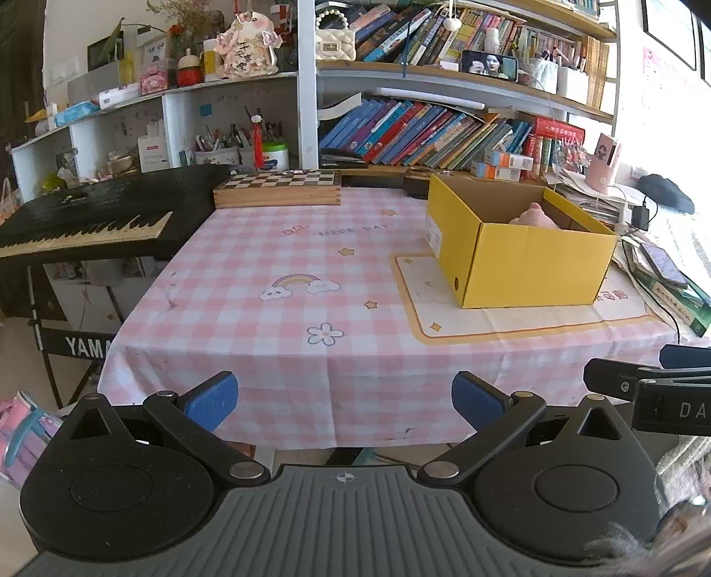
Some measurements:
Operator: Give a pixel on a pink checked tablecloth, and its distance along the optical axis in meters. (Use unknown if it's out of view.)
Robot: (276, 311), 0.400 m
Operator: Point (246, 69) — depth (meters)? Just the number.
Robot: 0.639
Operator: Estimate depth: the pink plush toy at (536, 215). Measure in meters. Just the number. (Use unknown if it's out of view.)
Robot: 0.448
